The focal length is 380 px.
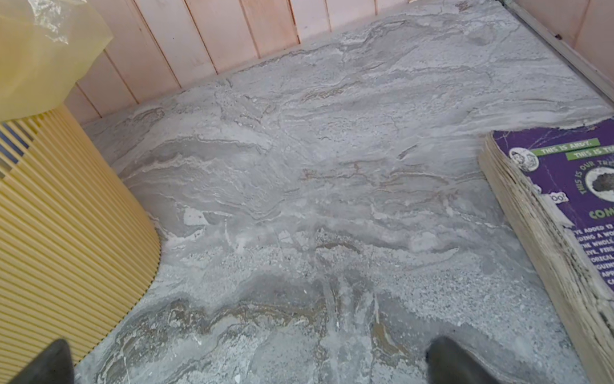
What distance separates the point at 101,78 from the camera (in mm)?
539

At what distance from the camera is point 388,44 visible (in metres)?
0.50

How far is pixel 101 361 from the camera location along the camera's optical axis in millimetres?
356

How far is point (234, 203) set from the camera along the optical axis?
0.42 m

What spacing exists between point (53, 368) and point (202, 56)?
1.755ft

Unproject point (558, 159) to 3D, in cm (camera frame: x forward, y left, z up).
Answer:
(34.6, -20.1, 2.8)

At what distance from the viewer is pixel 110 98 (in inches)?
22.30

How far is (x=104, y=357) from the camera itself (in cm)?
35.8

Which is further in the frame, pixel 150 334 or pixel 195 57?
pixel 195 57

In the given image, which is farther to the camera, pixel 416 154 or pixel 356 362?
pixel 416 154

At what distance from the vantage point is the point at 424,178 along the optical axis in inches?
15.40

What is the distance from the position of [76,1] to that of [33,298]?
8.30 inches

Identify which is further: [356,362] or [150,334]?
[150,334]

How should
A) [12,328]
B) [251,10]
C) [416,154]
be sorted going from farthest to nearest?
[251,10] > [416,154] > [12,328]

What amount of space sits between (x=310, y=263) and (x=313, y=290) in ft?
0.07

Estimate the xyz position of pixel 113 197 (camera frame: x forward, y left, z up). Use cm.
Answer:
(32.4, 17.5, -0.5)

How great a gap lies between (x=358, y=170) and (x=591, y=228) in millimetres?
184

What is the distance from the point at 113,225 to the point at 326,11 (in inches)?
16.11

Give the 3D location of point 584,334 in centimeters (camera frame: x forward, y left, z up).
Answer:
(28.8, -17.3, -8.1)

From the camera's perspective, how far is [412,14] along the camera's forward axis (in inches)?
20.55

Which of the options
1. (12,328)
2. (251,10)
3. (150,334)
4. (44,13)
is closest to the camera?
(44,13)

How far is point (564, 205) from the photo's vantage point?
0.33 meters

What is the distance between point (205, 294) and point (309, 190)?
0.14 meters
